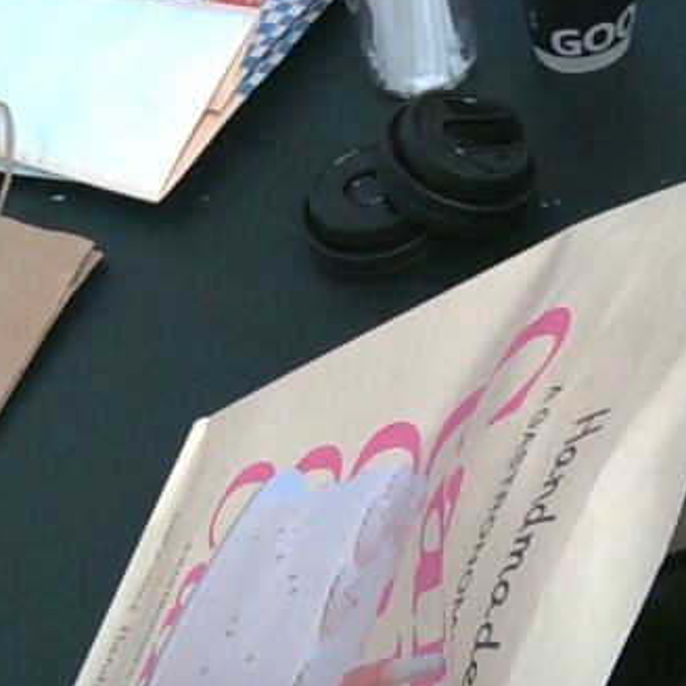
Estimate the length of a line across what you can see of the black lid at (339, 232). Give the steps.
True size ~ 5.1 cm
Endpoints: (312, 250), (390, 201)
Apparent size = sqrt((390 - 312)**2 + (250 - 201)**2) = 92 px
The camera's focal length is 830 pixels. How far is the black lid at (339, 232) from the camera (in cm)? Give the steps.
Distance = focal length * true size / apparent size = 830 * 5.1 / 92 = 46.0 cm
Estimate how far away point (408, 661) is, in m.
0.129
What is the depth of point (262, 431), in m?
0.258
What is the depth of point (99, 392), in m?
0.456
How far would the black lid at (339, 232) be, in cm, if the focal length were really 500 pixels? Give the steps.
Distance = focal length * true size / apparent size = 500 * 5.1 / 92 = 27.7 cm
